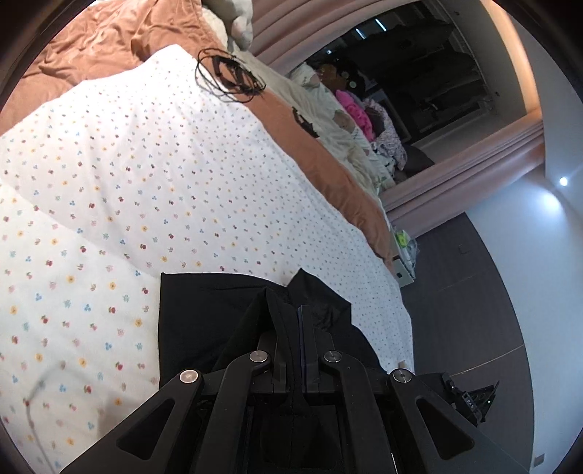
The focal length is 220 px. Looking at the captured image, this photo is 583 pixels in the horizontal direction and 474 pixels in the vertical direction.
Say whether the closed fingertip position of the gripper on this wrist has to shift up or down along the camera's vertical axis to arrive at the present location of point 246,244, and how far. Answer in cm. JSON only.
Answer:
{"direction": "up", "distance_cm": 4.8}

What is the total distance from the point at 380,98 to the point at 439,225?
1.48 metres

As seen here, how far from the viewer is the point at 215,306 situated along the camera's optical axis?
25.9 centimetres

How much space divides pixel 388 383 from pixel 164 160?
0.39m

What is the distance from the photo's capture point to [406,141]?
2136 millimetres

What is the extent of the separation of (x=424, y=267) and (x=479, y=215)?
0.79m

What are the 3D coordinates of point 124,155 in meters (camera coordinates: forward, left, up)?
(0.237, 0.249, 0.144)

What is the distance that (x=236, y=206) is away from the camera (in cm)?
39.7

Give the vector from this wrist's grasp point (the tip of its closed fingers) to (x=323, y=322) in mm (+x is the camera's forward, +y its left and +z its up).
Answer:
(282, -59, -100)

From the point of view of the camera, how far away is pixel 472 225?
155.5cm

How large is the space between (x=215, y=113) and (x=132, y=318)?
0.48 meters

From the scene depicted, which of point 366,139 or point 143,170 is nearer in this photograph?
point 143,170

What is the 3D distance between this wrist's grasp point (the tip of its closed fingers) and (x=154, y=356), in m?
0.17

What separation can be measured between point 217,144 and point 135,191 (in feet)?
0.80

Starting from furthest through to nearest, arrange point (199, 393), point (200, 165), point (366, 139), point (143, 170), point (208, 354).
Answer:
point (366, 139) → point (200, 165) → point (143, 170) → point (208, 354) → point (199, 393)

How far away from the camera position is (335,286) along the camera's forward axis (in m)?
0.55

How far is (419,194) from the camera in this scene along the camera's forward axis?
153.8 cm

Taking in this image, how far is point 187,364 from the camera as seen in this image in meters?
0.20

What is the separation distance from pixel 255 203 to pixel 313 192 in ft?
0.94

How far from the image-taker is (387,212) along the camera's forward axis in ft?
5.65

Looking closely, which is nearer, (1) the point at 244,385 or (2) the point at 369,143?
(1) the point at 244,385

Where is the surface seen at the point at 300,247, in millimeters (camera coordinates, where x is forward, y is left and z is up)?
(499, -17, 10)

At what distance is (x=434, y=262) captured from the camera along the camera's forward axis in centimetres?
170.1

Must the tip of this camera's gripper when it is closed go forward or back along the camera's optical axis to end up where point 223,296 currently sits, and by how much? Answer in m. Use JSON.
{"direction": "forward", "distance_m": 0.142}

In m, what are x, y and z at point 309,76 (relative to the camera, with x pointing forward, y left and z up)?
(1.082, -0.109, 1.108)

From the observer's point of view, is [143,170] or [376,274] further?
[376,274]

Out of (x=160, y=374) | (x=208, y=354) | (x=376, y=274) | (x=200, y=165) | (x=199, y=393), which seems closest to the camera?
(x=199, y=393)
